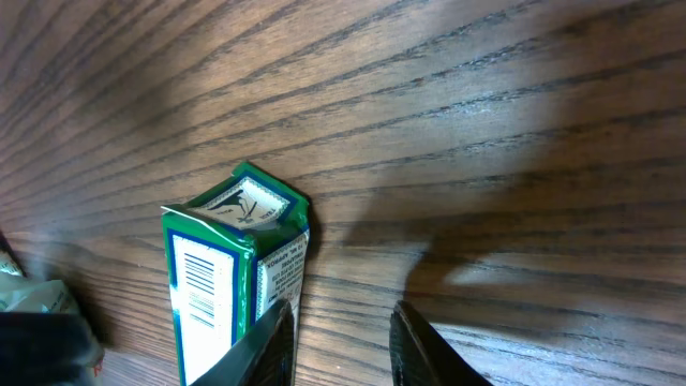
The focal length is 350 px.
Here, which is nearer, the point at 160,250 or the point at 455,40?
the point at 455,40

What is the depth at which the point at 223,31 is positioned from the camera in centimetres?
9.6

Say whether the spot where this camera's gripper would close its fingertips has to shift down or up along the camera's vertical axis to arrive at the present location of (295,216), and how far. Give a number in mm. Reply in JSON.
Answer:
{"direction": "up", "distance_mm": 28}

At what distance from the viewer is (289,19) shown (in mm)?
86

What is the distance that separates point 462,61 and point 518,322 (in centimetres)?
6.3

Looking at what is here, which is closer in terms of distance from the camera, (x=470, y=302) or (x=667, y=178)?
(x=667, y=178)

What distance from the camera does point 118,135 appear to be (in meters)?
0.136

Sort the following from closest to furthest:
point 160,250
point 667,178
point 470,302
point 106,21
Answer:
point 667,178
point 470,302
point 106,21
point 160,250

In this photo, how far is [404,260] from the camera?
95 millimetres

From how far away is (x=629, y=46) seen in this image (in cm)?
5.9

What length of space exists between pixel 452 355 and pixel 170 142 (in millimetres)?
111

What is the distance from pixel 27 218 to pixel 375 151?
23.6 centimetres

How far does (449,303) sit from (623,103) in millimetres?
59

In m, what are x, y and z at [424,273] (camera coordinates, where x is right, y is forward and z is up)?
(0.023, 0.093, -0.022)

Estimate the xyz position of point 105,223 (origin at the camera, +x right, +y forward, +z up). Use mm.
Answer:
(-113, 166, -15)

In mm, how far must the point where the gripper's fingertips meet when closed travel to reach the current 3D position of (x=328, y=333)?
28

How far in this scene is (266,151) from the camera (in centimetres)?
10.4

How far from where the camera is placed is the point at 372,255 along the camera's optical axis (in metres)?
0.099

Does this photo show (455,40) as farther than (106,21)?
No

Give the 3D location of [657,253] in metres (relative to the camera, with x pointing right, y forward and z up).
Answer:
(0.062, 0.067, -0.012)

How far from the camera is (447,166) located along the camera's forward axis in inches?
3.17

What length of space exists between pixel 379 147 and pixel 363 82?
16mm

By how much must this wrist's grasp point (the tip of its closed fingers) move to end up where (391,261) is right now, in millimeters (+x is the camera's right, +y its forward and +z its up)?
(15, 2, 16)

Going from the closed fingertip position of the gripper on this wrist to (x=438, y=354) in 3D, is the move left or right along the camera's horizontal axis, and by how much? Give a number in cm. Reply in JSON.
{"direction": "right", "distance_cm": 1.8}

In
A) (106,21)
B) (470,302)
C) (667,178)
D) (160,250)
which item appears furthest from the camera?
(160,250)

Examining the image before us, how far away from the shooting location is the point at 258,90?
98 mm
